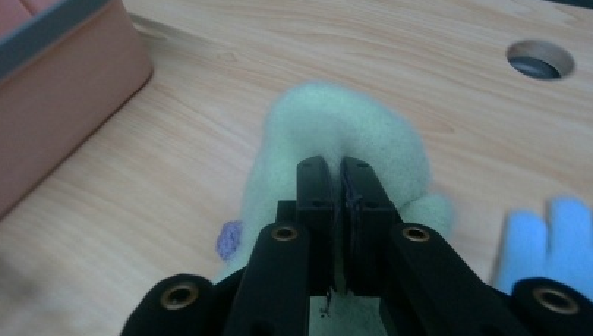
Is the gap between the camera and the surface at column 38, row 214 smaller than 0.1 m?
no
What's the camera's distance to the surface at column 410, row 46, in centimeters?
Approximately 27.9 cm.
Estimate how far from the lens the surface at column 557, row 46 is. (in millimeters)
Depth: 264 mm.
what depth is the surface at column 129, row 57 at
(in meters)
It's 0.252 m away.
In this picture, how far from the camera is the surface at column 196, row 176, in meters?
About 0.224 m.
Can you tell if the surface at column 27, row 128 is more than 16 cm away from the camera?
yes
